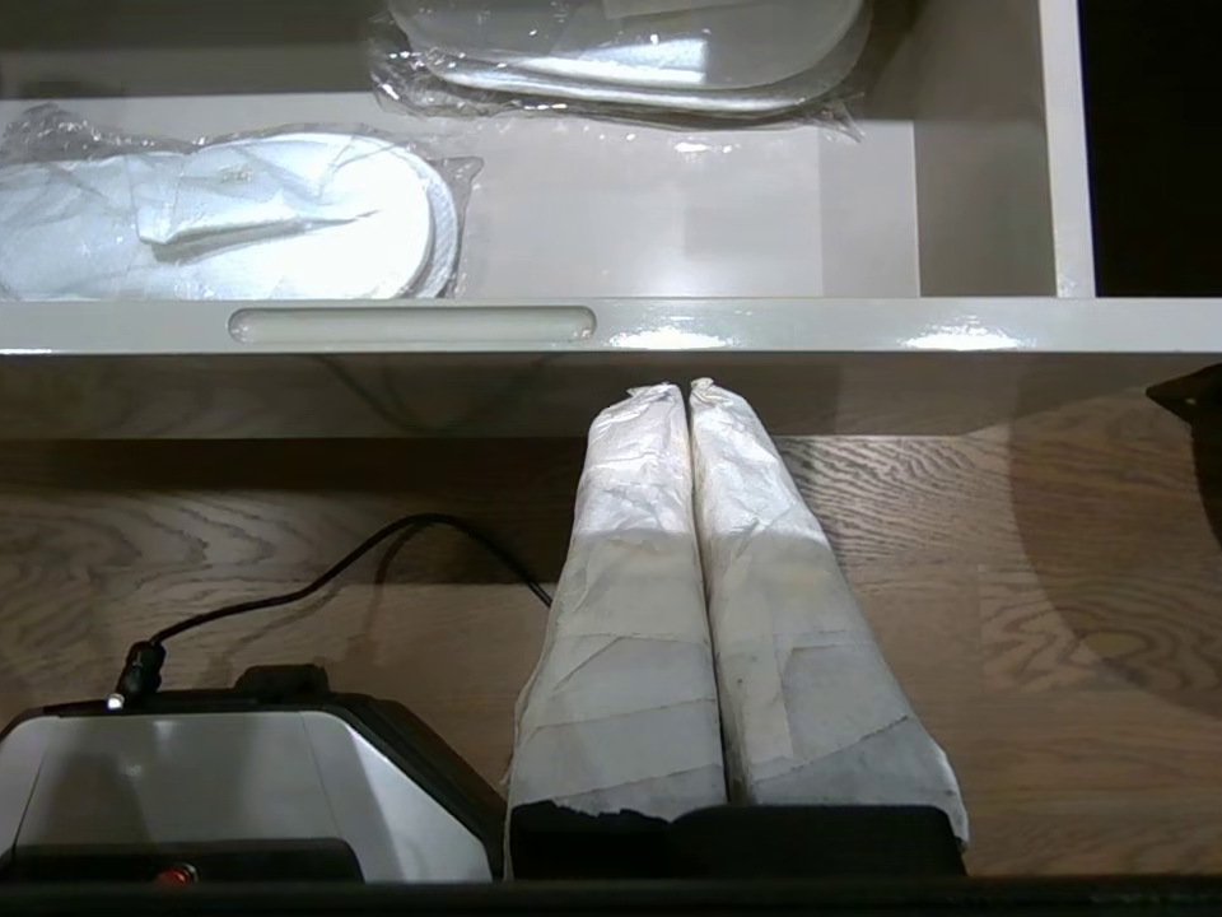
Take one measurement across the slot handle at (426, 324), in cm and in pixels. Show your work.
Actual span ≈ 12.5 cm
Edges: (228, 327), (595, 323)
Span in pixels = sqrt((595 - 228)^2 + (327 - 323)^2) = 367 px
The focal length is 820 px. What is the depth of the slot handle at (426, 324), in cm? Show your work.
Distance from the camera = focal length * actual span / span in pixels = 820 * 12.5 / 367 = 27.9 cm
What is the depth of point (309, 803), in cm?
57.5
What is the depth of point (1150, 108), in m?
0.886
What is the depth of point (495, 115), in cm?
49.3
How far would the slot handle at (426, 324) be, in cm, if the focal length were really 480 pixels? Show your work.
Distance from the camera = focal length * actual span / span in pixels = 480 * 12.5 / 367 = 16.3 cm
